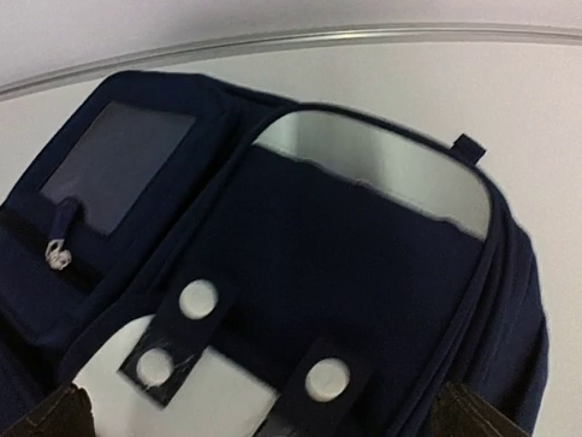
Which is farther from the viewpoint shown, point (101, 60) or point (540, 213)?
point (101, 60)

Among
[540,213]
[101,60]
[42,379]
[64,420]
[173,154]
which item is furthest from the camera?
[101,60]

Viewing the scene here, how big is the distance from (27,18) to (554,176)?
58.9 cm

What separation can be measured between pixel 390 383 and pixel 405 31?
365mm

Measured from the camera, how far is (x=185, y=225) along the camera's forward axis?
179 mm

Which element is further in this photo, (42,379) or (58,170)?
(58,170)

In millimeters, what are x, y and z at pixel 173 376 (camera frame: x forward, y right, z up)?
(146, -44, -60)

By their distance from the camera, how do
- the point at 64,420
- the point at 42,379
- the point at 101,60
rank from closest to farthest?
1. the point at 64,420
2. the point at 42,379
3. the point at 101,60

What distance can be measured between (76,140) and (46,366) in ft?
0.450

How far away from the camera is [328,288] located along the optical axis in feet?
0.545

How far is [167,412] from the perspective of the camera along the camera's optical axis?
14.0 centimetres

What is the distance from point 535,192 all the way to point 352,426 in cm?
26.1

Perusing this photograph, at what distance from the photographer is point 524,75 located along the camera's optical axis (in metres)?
0.346

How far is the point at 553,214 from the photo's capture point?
0.290 m

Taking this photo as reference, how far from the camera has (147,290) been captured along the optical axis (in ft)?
0.542

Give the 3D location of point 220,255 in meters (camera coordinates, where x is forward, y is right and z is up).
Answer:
(0.174, -0.030, -0.016)

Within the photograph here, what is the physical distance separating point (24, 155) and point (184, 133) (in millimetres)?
311

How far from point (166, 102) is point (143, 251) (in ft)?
0.303

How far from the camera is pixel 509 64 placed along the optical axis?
1.157 feet

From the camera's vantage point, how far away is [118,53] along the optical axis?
45.6cm

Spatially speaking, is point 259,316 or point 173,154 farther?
point 173,154

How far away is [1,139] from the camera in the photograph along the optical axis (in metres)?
0.419

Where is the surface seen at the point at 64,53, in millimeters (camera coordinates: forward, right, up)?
(450, -291, 212)
